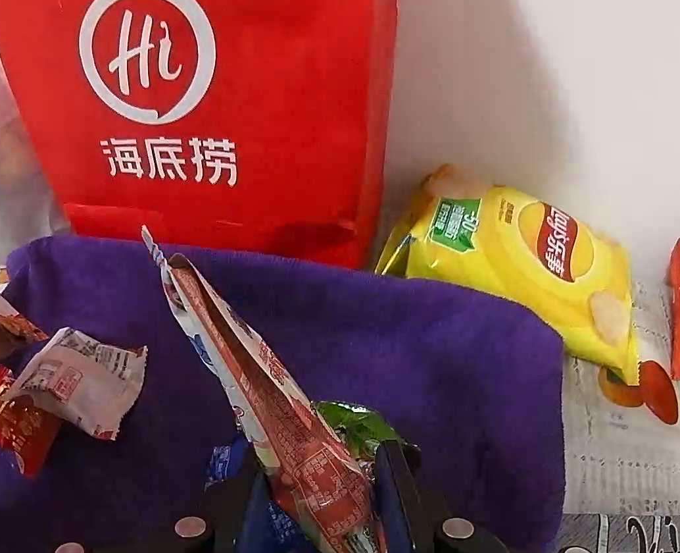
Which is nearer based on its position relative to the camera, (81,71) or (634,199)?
(81,71)

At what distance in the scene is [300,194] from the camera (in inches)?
8.04

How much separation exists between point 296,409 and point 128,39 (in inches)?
7.41

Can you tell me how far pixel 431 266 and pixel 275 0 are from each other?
0.16 meters

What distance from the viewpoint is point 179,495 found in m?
0.16

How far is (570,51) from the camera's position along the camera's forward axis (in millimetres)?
214

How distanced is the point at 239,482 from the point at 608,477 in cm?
20.9

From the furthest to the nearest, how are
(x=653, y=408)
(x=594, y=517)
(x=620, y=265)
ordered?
1. (x=620, y=265)
2. (x=653, y=408)
3. (x=594, y=517)

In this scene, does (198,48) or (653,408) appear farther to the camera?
(653,408)

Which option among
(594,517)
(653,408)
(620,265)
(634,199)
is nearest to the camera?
(594,517)

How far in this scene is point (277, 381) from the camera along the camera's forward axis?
10.1cm

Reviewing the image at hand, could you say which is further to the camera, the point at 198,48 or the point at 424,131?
the point at 424,131

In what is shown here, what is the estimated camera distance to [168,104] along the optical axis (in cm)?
18.2

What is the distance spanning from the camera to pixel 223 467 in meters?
0.15

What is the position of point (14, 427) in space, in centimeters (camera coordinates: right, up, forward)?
(-17.3, -7.1, 15.2)

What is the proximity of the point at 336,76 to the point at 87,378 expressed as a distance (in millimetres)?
189

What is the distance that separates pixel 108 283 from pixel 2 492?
0.15 m

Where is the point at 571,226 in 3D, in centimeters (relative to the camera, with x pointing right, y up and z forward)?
(16.2, 4.2, 25.4)

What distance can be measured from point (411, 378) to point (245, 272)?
4.30 inches

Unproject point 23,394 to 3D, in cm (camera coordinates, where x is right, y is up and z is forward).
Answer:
(-16.6, -5.4, 15.8)

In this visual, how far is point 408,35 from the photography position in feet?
0.78

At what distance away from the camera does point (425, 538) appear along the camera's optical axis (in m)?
0.07

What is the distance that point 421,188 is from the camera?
28.3 cm
